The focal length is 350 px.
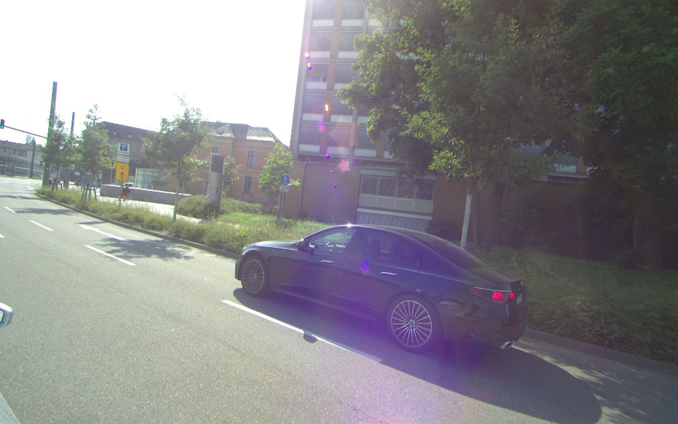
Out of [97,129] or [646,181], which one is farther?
[97,129]

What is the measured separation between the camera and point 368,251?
16.2 ft

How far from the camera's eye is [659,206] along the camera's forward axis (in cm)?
1697

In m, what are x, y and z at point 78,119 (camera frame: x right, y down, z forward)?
(-15.84, -5.91, 21.10)

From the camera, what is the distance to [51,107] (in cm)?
2863

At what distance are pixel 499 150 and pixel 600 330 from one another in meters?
3.16

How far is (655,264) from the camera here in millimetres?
14374

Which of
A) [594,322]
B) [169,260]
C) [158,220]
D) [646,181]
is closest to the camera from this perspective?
[594,322]

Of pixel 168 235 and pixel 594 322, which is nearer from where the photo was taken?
pixel 594 322

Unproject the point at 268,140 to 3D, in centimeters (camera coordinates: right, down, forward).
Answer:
(-1153, -1258, 5587)

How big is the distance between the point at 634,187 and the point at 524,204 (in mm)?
13206

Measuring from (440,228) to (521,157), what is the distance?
1790 cm

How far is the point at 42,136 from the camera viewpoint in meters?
29.2

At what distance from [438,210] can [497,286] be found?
22.6m

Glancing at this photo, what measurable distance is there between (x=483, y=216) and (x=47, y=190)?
36.4m

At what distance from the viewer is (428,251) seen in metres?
4.52

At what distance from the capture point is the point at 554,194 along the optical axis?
2358 cm

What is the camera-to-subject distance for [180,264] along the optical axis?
323 inches

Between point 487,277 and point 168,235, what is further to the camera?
point 168,235

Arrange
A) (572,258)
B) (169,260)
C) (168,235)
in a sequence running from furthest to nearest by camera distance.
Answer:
1. (572,258)
2. (168,235)
3. (169,260)

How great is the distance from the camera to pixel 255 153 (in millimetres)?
56312

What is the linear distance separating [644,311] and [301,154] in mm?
38624

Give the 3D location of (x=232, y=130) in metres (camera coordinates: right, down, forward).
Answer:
(-18.26, -14.70, 58.87)
